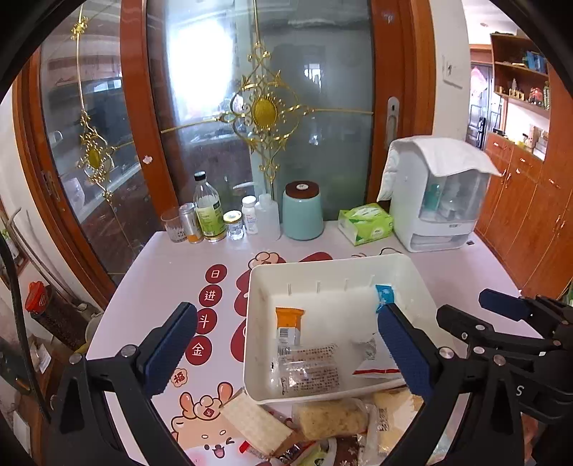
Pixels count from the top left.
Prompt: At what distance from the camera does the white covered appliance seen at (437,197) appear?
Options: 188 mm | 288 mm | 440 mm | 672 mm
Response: 440 mm

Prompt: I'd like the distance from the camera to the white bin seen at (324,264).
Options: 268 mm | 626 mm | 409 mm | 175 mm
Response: 409 mm

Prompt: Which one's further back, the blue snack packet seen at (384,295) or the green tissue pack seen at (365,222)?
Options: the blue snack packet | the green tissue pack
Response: the green tissue pack

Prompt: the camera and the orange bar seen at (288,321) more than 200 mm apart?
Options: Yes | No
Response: Yes

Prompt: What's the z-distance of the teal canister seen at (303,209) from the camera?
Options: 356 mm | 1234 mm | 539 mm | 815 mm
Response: 539 mm

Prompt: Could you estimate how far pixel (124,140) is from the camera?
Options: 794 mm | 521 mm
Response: 521 mm

